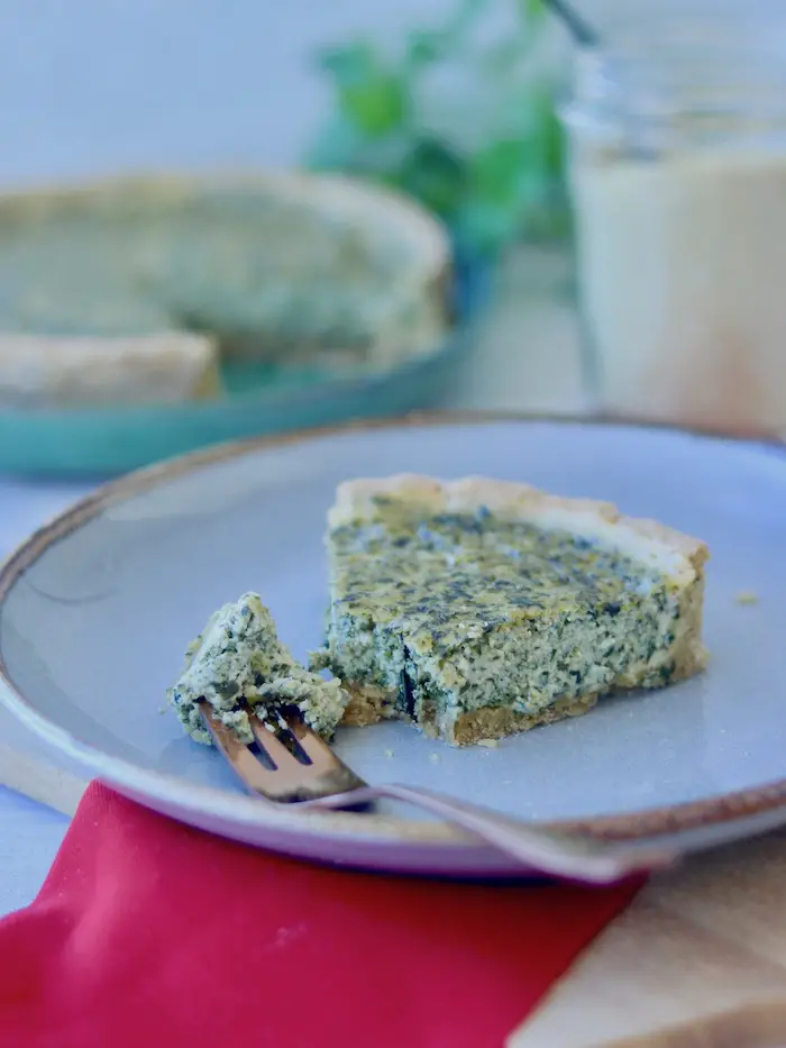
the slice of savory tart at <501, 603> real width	0.074 m.
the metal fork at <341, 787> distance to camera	0.518 m.
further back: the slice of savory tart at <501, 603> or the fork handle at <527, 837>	The slice of savory tart.
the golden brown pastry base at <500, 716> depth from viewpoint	0.576 m.
